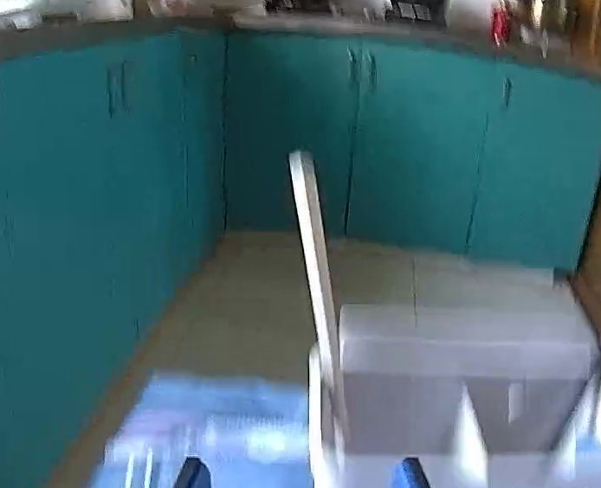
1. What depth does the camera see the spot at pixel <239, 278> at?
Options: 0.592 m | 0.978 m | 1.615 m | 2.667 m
1.615 m
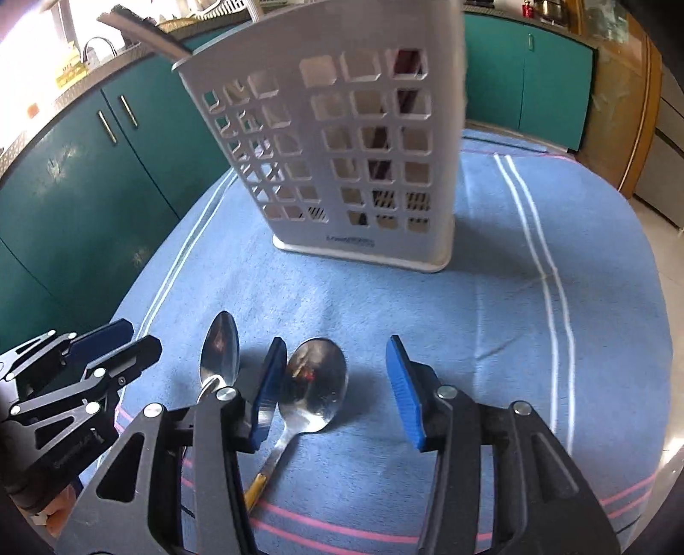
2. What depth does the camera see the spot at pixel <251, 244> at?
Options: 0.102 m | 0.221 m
0.221 m
